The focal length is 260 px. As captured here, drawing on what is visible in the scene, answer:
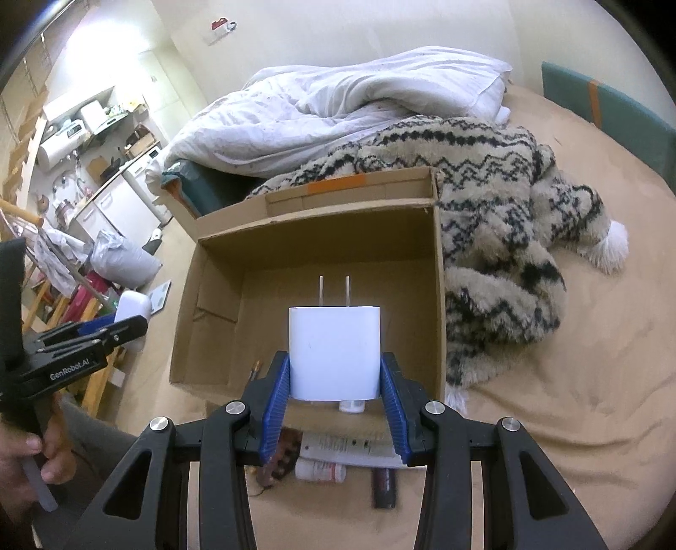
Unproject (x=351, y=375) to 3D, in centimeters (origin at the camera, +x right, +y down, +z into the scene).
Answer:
(0.6, 3.4, 10.6)

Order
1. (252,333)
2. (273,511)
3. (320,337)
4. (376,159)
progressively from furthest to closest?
1. (376,159)
2. (252,333)
3. (273,511)
4. (320,337)

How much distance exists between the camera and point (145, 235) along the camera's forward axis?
213.4cm

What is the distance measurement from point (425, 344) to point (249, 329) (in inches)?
9.17

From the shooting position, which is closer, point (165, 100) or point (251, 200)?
point (251, 200)

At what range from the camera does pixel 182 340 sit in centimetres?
26.8

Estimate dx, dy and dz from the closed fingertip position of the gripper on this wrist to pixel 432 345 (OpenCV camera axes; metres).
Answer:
(0.100, 0.018, 0.127)

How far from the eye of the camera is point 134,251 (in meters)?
1.518

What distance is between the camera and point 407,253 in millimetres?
281

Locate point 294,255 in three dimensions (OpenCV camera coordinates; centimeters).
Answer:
(-5.2, -4.7, 31.8)

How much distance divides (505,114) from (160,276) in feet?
7.275

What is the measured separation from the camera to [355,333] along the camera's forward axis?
0.358ft

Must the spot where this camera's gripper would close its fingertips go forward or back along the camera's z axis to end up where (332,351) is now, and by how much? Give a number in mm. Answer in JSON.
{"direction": "back", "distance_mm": 22}

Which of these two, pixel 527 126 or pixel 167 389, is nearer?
pixel 167 389

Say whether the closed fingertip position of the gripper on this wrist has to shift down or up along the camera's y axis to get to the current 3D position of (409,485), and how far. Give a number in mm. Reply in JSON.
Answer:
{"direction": "down", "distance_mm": 146}

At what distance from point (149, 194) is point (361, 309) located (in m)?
2.979

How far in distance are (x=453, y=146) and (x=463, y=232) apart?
17.8 centimetres

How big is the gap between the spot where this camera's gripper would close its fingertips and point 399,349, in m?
0.156

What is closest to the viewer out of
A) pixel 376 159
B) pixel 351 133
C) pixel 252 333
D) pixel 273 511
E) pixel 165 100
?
pixel 273 511

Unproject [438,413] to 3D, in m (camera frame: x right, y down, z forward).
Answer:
(0.032, 0.038, 0.072)

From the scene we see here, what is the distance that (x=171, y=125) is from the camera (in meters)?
2.210

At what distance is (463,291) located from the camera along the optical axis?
232mm

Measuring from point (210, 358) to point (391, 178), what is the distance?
36.3 cm

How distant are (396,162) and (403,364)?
0.319 meters

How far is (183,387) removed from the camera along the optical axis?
24.1 centimetres

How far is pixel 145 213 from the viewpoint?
2.117 meters
